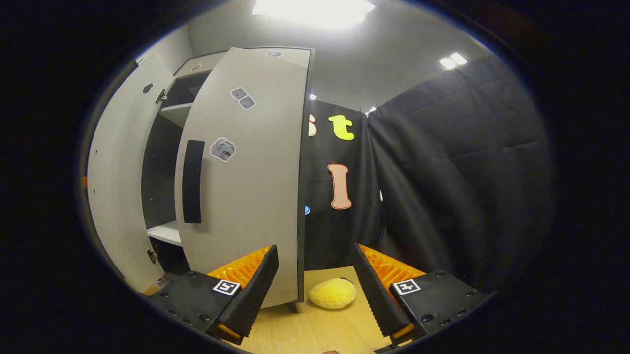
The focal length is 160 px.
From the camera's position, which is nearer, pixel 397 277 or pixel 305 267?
pixel 397 277

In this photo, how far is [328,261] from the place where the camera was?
0.883 m

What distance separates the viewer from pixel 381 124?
1062 millimetres

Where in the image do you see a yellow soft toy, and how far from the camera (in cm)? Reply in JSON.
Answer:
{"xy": [332, 293], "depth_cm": 42.9}

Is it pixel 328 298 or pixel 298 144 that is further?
pixel 328 298

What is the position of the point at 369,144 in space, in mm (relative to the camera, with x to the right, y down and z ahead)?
(405, -308, 1121)

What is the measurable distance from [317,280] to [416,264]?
57.3 cm

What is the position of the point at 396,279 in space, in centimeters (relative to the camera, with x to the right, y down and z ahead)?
(5.5, 7.6, 7.7)

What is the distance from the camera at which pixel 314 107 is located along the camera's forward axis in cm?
107.6

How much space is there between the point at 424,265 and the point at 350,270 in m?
0.461

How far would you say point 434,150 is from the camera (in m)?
0.676

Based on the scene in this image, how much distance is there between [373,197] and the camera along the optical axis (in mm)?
1005

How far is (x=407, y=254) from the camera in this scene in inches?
28.27

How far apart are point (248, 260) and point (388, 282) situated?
0.366 feet

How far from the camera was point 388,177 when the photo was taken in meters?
0.963

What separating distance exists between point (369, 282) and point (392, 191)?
954mm

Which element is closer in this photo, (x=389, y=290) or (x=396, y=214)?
(x=389, y=290)

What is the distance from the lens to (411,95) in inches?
31.43
